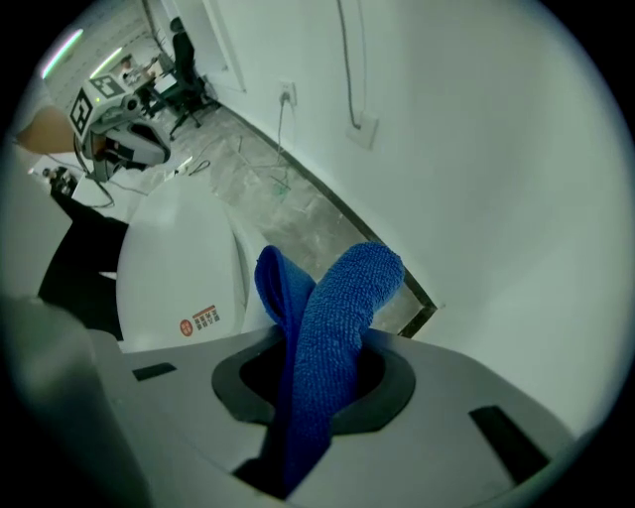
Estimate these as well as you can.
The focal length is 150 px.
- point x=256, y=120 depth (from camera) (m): 0.74
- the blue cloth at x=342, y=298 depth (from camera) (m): 0.07
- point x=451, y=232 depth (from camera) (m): 0.28
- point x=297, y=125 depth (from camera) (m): 0.50
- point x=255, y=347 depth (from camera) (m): 0.07
